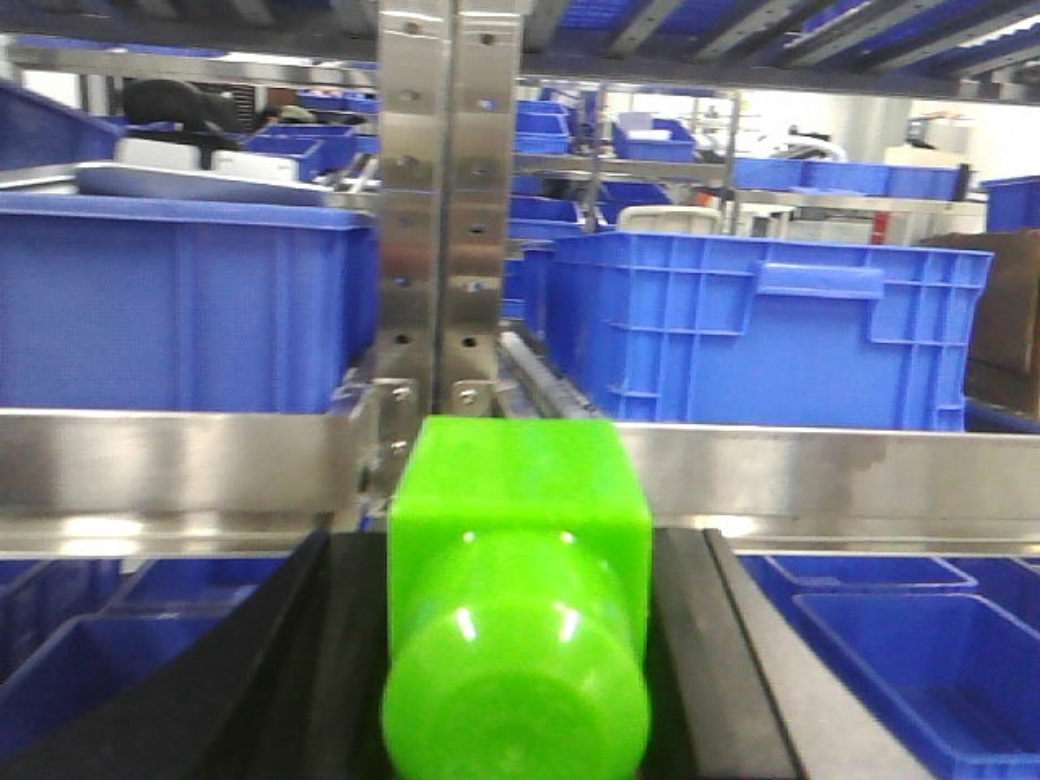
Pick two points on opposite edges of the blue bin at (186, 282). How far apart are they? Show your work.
True size: about 14.7 cm
Edges: (183, 410), (188, 202)
Size in the image = sqrt((188 - 183)^2 + (410 - 202)^2) = 208 px
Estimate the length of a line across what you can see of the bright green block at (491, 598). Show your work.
True size: about 2.8 cm
Edges: (390, 598), (646, 600)
Size in the image = sqrt((646 - 390)^2 + (600 - 598)^2) = 256 px
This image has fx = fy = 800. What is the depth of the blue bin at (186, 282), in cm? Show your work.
Depth = focal length * true size / size in the image = 800 * 14.7 / 208 = 56.5 cm
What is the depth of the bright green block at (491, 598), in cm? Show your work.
Depth = focal length * true size / size in the image = 800 * 2.8 / 256 = 8.8 cm
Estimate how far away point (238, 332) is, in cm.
57.5
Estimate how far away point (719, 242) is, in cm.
62.3
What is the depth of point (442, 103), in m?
0.65
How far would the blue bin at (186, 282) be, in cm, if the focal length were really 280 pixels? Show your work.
Depth = focal length * true size / size in the image = 280 * 14.7 / 208 = 19.8 cm
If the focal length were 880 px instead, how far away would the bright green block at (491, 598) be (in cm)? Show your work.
Depth = focal length * true size / size in the image = 880 * 2.8 / 256 = 9.6 cm
